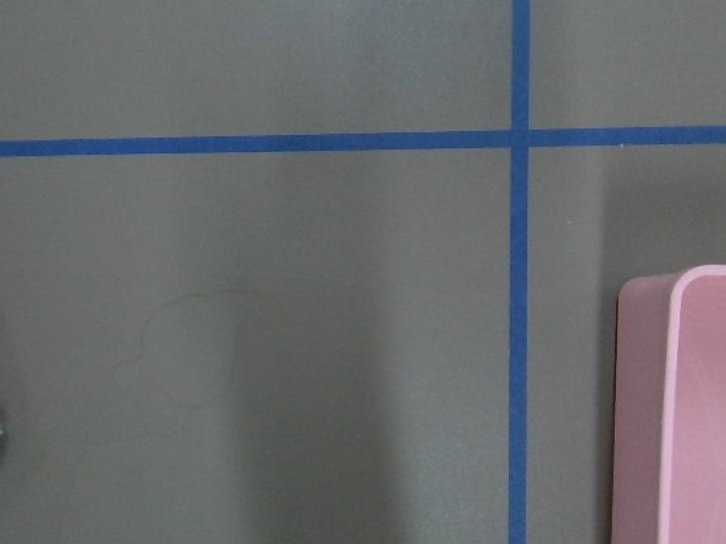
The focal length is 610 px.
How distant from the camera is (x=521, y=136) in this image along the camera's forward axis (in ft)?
1.160

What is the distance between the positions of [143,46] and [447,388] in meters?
0.279

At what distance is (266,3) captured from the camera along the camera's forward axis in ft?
1.204

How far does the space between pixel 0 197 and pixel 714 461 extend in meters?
0.458

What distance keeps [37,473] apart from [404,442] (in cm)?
23.6

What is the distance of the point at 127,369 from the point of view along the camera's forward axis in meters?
0.384

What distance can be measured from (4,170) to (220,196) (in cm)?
14.4

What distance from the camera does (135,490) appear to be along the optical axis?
0.386 metres

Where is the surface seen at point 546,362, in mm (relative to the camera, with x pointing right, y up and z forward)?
(106, -52, 357)

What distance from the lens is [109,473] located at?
388 mm

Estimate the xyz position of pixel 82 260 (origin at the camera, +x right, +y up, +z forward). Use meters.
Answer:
(-0.177, 0.008, 0.385)

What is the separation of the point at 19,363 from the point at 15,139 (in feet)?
0.470

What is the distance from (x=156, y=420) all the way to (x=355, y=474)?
0.128 metres

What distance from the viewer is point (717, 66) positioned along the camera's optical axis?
341 mm

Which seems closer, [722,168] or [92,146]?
[722,168]

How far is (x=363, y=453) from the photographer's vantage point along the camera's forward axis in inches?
14.56

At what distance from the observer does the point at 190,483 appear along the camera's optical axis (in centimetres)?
38.2

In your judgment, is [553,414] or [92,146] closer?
[553,414]

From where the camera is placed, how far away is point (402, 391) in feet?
1.201

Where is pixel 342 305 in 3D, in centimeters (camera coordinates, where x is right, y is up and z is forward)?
(-1.2, -2.0, 36.8)
